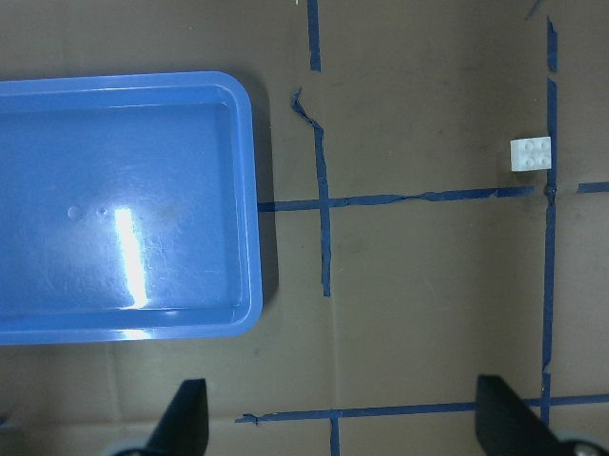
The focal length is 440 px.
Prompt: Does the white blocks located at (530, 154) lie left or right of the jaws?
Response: right

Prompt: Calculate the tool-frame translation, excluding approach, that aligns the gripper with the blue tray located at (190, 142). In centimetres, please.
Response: left by 13.3; up by 11.8

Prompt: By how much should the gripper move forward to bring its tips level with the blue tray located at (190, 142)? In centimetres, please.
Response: 30.7

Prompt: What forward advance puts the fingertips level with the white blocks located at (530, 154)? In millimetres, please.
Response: 285

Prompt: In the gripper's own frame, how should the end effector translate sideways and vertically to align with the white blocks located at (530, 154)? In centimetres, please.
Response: right by 20.9; up by 10.5

